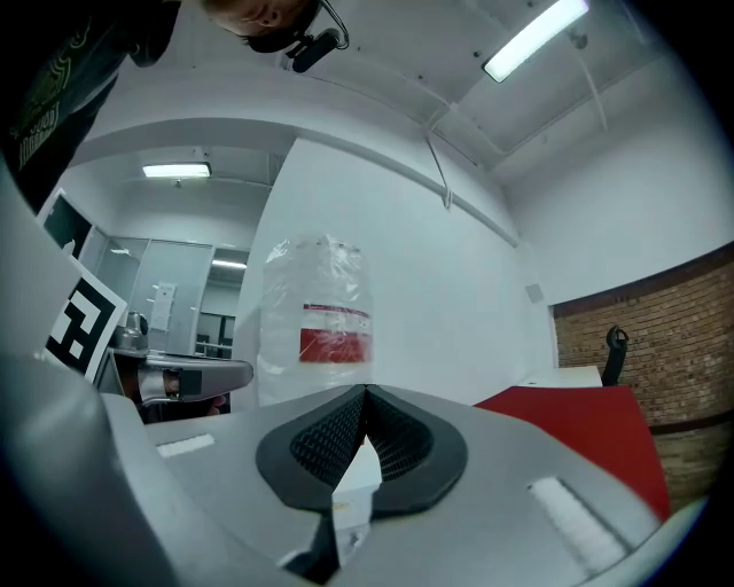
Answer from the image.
- the depth at the spot at (314, 257)?
(1) 307 mm
(2) 566 mm
(3) 167 mm
(4) 1042 mm
- 1
- camera to the spot at (279, 295) distance pls
(1) 209 mm
(2) 300 mm
- 2
- Which lies at a shorter distance from the camera: the spot at (460, 298) or the spot at (330, 361)?
(1) the spot at (460, 298)
(2) the spot at (330, 361)
- 2
- I need the actual distance from the spot at (279, 295) to the spot at (457, 175), not the on-screen one.
(1) 5075 mm
(2) 9200 mm
(3) 2800 mm
(4) 1544 mm
- 4
- Please report the distance between the lens and the spot at (410, 256).
(1) 762 mm
(2) 417 mm
(3) 228 mm
(4) 1395 mm
- 1
- What depth does the camera see the spot at (457, 175) at?
(1) 4639 mm
(2) 2298 mm
(3) 1139 mm
- 3
